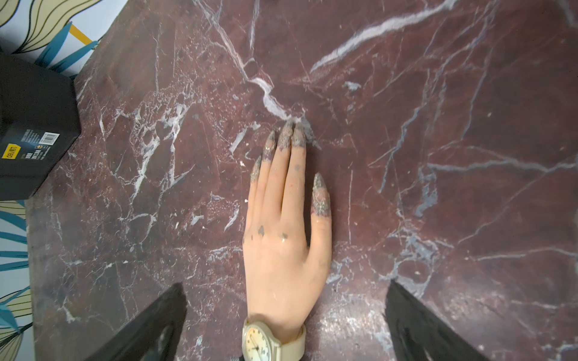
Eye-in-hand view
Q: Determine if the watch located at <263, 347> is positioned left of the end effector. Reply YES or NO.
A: YES.
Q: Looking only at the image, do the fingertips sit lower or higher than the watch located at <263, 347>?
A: Higher.
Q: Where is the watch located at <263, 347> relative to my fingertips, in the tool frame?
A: 16 mm left, 91 mm down, 22 mm forward.
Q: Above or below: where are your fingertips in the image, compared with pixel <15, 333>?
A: Above.
